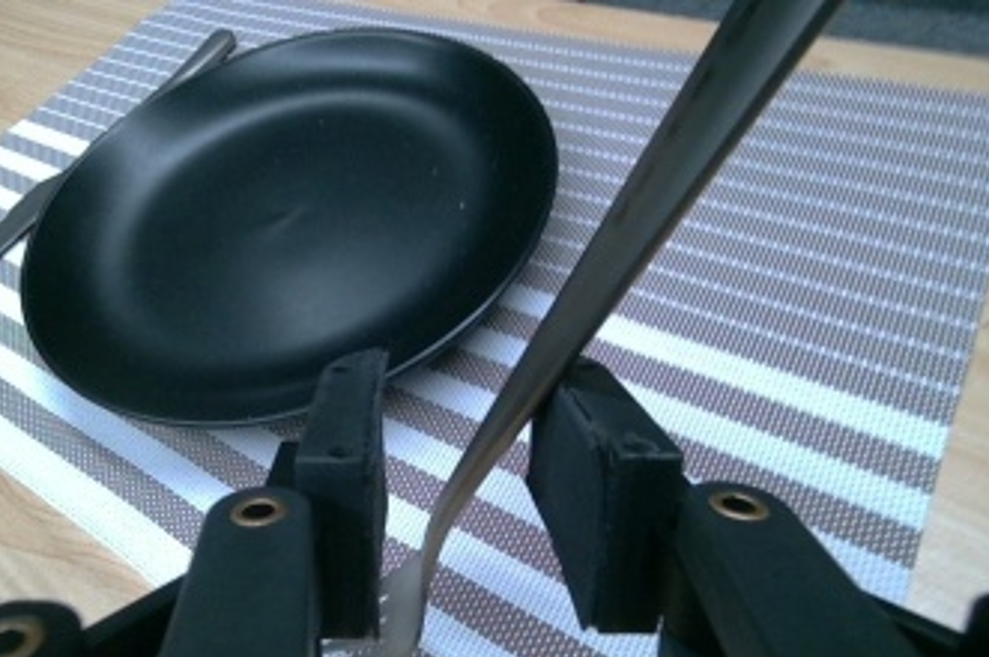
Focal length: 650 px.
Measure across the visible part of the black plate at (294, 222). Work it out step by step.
Physical size ≈ 20.4 cm
Edge pixels: (30, 334), (545, 118)
Size in pixels = √((545 - 30)² + (334 - 118)²) = 558 px
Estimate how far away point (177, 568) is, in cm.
20.0
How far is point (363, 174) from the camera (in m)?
0.273
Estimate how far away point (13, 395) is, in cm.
25.4
